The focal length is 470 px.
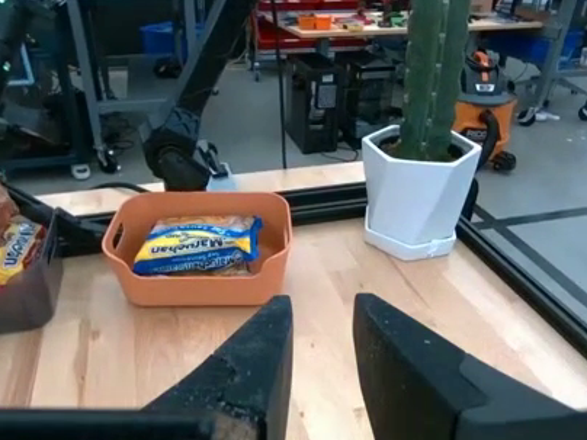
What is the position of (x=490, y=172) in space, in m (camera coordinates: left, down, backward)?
(-1.144, -0.278, -2.779)

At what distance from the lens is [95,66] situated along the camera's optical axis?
249.0 centimetres

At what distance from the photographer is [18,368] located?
17.22 inches

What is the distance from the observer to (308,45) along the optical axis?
10.895 feet

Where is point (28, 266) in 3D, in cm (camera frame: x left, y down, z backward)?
(27.4, 4.8, -46.9)

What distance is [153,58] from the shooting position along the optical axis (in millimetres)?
3265

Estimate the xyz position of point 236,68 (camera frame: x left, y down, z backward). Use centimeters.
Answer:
(55.9, -146.0, -454.7)

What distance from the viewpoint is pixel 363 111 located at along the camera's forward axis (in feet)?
10.295

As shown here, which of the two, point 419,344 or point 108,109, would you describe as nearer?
point 419,344

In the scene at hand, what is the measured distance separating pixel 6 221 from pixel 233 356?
0.535 metres

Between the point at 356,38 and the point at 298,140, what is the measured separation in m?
0.710

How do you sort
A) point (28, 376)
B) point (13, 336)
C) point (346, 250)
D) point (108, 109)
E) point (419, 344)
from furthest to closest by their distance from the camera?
point (108, 109) → point (346, 250) → point (13, 336) → point (28, 376) → point (419, 344)

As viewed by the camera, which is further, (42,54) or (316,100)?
(316,100)

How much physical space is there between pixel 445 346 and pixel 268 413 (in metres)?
0.033

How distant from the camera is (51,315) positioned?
49.6 cm

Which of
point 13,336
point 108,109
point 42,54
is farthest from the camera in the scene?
point 108,109

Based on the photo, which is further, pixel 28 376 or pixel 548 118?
pixel 548 118

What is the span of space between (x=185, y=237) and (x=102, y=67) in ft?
8.631

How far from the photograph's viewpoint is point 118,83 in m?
2.932

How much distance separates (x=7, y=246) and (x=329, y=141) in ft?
8.769

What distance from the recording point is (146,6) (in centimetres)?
309.9

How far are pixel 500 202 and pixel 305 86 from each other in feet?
4.297

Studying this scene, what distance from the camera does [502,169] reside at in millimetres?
2794
